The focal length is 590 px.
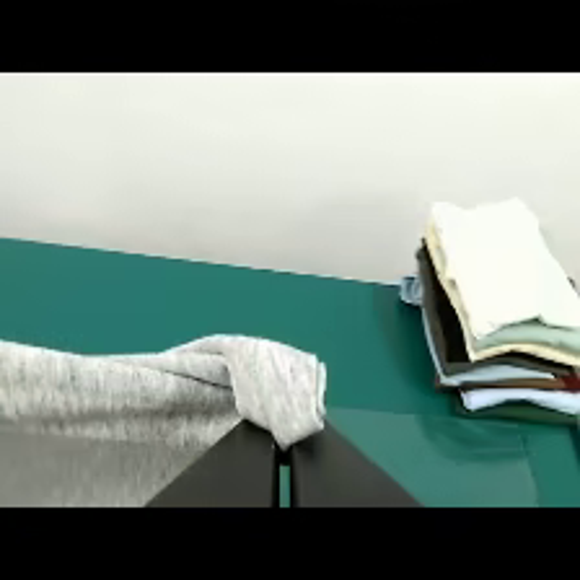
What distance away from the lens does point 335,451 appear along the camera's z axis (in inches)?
4.98

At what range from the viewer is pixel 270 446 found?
0.430 ft

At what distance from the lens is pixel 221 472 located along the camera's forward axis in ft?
0.381

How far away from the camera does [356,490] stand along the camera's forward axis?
0.109 metres

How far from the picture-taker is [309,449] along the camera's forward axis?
0.424ft
